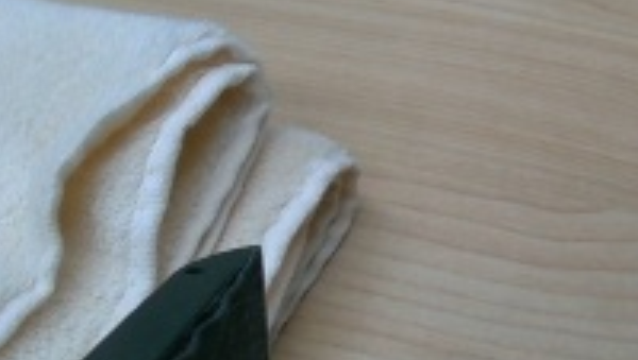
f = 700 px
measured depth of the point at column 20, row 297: 15 centimeters
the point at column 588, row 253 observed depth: 17 centimeters
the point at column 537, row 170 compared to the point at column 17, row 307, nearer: The point at column 17, row 307
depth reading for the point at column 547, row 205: 18 centimeters
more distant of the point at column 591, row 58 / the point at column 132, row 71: The point at column 591, row 58
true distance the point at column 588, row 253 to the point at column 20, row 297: 13 centimeters
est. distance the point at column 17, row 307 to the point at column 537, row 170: 13 centimeters
